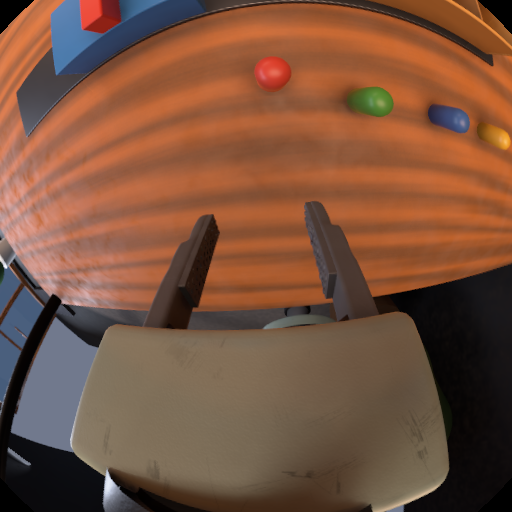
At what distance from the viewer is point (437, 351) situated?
848 mm

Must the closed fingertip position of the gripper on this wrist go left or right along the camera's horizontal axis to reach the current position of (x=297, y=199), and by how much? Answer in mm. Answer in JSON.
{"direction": "right", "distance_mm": 42}

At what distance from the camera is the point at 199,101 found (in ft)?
0.47

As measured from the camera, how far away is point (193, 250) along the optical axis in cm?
9.7

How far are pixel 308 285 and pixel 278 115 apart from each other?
233mm

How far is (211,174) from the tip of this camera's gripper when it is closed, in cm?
9.7

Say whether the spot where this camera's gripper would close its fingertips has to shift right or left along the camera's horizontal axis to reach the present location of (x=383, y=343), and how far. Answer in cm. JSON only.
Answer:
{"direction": "right", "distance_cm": 2.3}

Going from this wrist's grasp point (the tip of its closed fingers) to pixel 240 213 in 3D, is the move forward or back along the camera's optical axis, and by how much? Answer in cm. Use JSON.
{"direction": "forward", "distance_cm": 9.3}

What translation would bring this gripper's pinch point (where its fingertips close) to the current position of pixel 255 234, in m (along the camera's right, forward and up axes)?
(-0.003, 0.111, -0.003)

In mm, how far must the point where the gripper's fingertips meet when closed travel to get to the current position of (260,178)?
82

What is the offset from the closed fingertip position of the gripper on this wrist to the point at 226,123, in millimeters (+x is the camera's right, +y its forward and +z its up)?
(-30, 28, 94)

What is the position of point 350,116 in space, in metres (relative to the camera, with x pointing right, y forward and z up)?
(0.089, 0.146, 0.131)

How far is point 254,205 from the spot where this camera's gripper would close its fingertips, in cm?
9.0

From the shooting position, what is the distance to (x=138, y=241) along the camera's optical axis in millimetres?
257

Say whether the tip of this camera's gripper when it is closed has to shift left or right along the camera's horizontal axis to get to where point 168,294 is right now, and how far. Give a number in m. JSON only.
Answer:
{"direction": "left", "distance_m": 0.038}

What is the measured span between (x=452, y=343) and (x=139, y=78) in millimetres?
1560

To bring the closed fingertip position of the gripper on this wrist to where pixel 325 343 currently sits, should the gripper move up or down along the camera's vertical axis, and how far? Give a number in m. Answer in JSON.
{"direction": "down", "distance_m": 0.047}

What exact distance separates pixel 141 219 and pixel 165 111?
13.9cm

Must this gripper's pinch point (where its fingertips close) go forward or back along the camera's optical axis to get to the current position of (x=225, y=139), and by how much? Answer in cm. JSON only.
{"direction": "forward", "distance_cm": 3.9}

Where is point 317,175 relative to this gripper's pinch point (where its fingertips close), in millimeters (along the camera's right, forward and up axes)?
(60, 59, 53)
